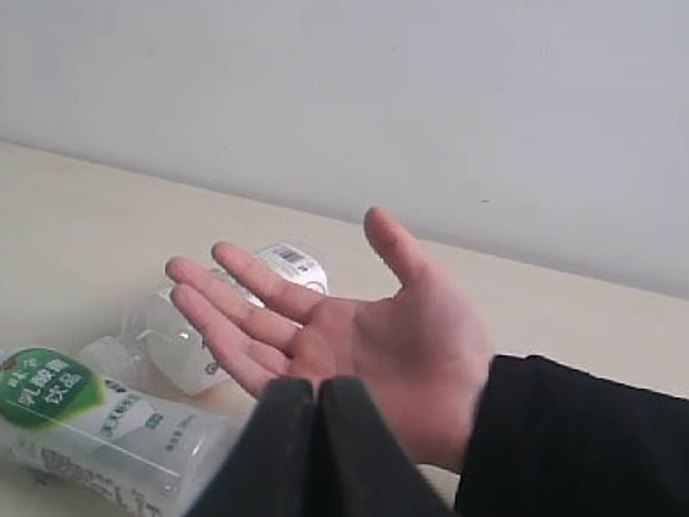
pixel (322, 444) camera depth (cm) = 9.9
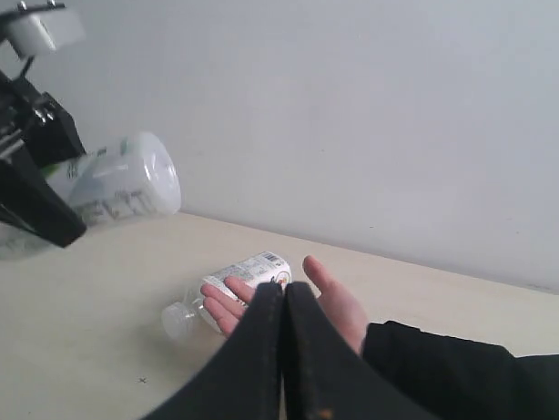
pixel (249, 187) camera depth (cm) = 79.4
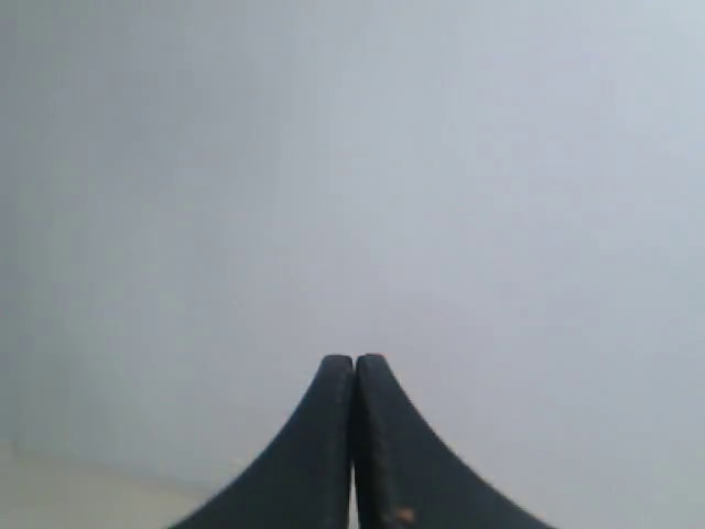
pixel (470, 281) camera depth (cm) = 53.8
